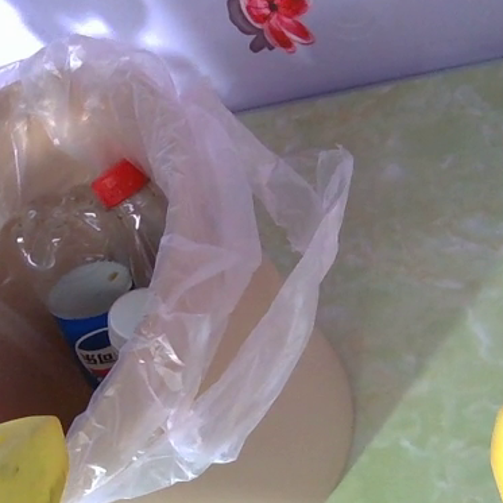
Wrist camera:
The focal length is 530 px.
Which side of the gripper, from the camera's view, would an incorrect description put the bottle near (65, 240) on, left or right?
right
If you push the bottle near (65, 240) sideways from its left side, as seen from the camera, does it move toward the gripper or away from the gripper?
toward the gripper
